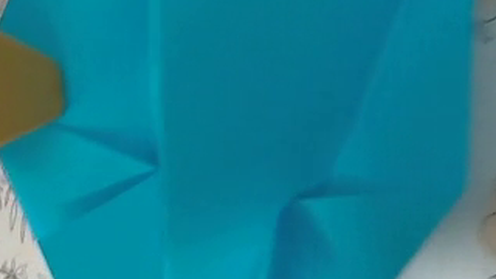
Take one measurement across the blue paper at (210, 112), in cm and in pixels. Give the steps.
Physical size ≈ 10.2 cm
Edges: (67, 96), (468, 141)
Size in the image = sqrt((468 - 67)^2 + (141 - 96)^2) = 404 px
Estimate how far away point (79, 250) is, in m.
0.161
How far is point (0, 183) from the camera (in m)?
0.215
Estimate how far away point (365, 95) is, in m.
0.145
